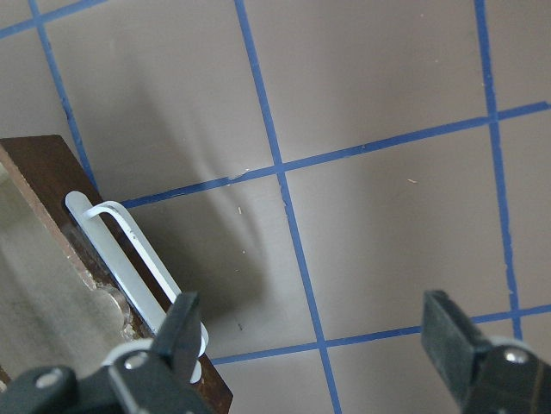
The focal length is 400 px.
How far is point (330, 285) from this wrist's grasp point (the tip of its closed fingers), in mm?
346

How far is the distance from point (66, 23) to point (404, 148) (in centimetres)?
40.7

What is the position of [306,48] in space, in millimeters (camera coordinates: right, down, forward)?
(25, -168, 432)

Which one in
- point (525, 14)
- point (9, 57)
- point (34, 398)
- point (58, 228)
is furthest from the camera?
point (9, 57)

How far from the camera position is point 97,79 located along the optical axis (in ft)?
1.538

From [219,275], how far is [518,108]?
39.0 centimetres

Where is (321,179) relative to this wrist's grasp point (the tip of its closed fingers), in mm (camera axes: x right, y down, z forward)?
(34, -68, 306)

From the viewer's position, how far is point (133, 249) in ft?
1.279

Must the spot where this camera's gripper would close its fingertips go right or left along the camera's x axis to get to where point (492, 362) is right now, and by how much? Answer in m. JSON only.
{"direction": "right", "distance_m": 0.041}

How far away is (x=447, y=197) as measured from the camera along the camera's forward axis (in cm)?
45.3

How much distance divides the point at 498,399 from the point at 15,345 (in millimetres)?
481

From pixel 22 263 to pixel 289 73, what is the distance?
336 millimetres

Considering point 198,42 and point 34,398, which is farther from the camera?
point 198,42

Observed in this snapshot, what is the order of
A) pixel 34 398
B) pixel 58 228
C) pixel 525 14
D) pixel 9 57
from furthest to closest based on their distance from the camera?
pixel 9 57
pixel 525 14
pixel 58 228
pixel 34 398

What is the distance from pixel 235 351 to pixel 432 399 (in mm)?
263

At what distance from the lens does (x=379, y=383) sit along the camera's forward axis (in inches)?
20.59

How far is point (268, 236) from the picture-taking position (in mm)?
491

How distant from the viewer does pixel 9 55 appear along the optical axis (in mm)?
475

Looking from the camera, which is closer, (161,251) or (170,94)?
(170,94)

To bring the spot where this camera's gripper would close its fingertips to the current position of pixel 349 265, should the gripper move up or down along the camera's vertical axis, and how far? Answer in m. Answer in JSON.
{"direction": "down", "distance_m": 0.033}

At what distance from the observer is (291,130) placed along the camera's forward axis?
456 mm

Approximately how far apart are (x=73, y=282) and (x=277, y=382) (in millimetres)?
294

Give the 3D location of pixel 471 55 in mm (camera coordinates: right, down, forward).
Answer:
(194, -154, 413)

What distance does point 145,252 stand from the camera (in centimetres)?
34.5

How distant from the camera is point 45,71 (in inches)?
18.66

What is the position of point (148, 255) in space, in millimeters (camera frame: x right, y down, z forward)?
(-114, 43, 345)
